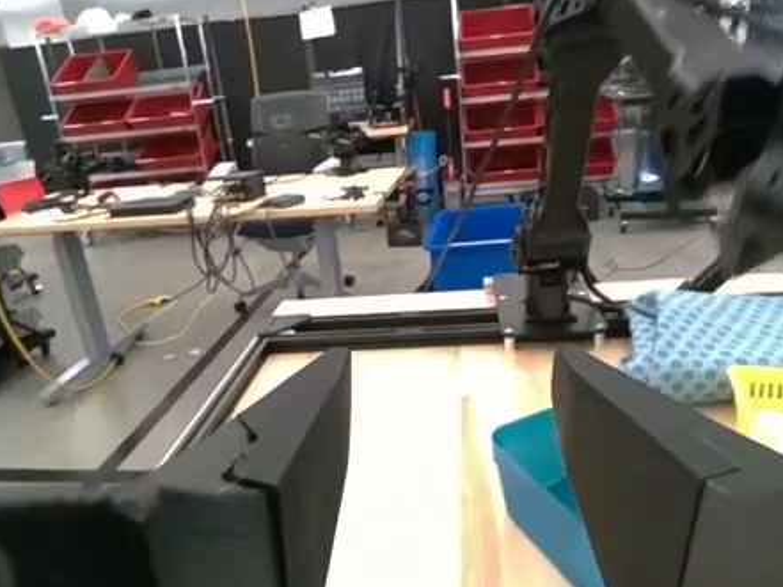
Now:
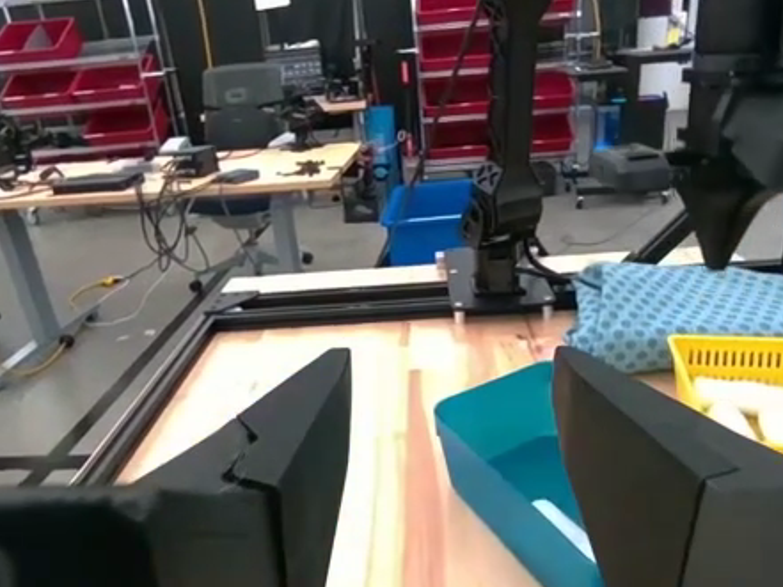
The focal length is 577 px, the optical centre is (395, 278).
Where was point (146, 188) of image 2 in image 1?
[197, 212]
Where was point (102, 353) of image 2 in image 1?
[149, 371]
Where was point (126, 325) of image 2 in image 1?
[173, 344]
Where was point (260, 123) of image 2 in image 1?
[305, 148]
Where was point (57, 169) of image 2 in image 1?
[114, 193]
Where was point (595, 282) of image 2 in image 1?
[650, 311]
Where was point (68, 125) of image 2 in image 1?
[122, 150]
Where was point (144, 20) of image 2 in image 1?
[196, 51]
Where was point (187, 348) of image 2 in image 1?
[243, 369]
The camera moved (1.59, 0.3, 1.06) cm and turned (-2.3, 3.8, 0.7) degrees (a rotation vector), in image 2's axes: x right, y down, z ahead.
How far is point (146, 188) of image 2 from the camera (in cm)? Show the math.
Match in image 1: (197, 212)
Lens distortion: small
Corrected for the turn = (197, 212) rotated by (2.3, -3.8, -0.7) degrees = (151, 189)
Shift in x = 151 - 146 = 5 px, too small to triangulate
Depth ≈ 192.9 cm
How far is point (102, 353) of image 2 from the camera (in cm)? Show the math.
Match in image 1: (149, 371)
Lens distortion: small
Corrected for the turn = (149, 371) rotated by (2.3, -3.8, -0.7) degrees = (105, 353)
Shift in x = 105 - 102 = 3 px, too small to triangulate
Depth ≈ 252.3 cm
